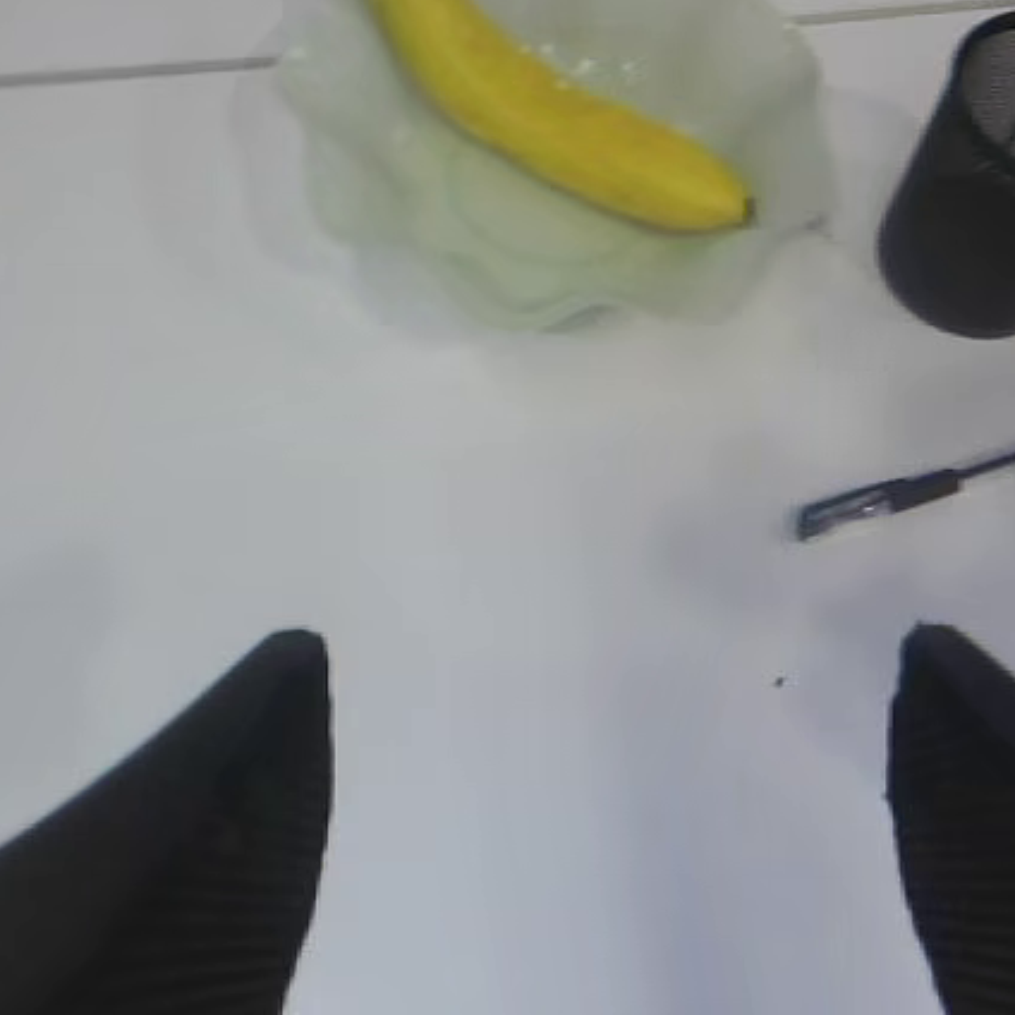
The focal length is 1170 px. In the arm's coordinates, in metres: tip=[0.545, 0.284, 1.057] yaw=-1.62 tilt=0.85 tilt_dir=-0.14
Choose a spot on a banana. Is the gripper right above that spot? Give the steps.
Banana: at (575, 140)
Where the gripper would land: (497, 920)
Offset right in the picture: about 0.017 m
Offset up in the picture: about 0.290 m
Picture right, in the arm's axes = (cos(yaw), sin(yaw)) = (cos(-1.62), sin(-1.62)) = (-0.049, -0.999)
Picture up, in the arm's axes = (-sin(yaw), cos(yaw)) = (0.999, -0.049)
Move = offset right * picture right + offset up * picture up = 0.017 * (-0.049, -0.999) + 0.290 * (0.999, -0.049) = (0.289, -0.031) m
New position = tip + move = (0.545, 0.284) + (0.289, -0.031) = (0.834, 0.253) m
Length of the move = sqrt(0.289^2 + (-0.031)^2) = 0.291 m
Lined up (within 0.02 m)? 0.291 >= 0.02, so no
